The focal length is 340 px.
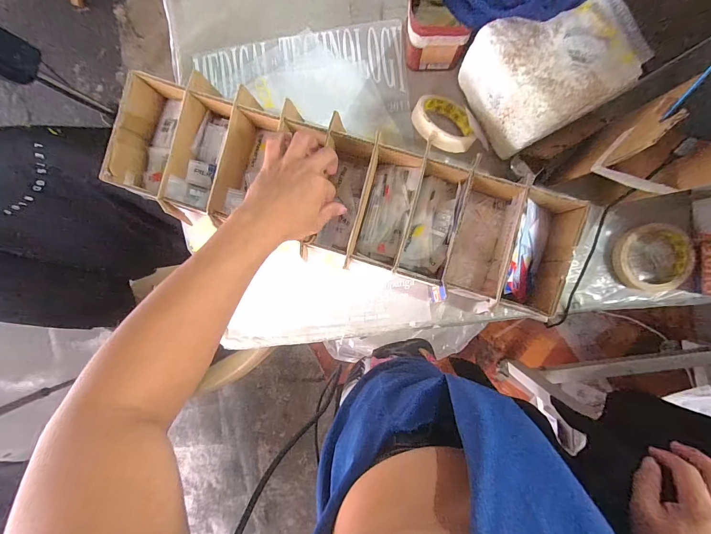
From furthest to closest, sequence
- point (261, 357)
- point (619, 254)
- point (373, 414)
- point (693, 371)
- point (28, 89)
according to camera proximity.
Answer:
1. point (28, 89)
2. point (693, 371)
3. point (261, 357)
4. point (619, 254)
5. point (373, 414)

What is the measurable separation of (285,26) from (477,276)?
0.487m

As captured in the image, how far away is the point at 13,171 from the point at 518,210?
760mm

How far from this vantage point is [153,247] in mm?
799

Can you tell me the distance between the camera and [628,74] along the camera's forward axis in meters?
0.372

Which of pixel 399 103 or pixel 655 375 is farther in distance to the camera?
pixel 655 375

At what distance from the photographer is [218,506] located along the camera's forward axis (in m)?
1.397

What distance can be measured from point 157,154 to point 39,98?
1.417m

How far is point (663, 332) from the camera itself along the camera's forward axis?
1234mm

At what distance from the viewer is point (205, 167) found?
496mm

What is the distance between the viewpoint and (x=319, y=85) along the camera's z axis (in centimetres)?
51.5

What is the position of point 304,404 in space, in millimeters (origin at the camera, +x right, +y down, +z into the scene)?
(-199, 537, 1311)

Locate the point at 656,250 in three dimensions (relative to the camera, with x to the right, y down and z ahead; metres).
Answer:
(0.437, -0.023, 0.487)

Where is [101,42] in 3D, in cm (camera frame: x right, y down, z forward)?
(-106.1, -93.7, 140.2)

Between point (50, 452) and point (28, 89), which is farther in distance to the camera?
point (28, 89)

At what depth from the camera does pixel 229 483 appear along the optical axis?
1388 millimetres

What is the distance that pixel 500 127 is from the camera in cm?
44.3

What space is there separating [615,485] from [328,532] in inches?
13.29

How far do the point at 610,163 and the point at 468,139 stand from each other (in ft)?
0.546

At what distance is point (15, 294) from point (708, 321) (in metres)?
1.944

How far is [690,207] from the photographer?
1.565 feet

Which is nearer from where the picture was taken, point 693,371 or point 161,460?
point 161,460

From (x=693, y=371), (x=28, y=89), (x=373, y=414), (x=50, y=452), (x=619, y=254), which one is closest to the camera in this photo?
(x=50, y=452)
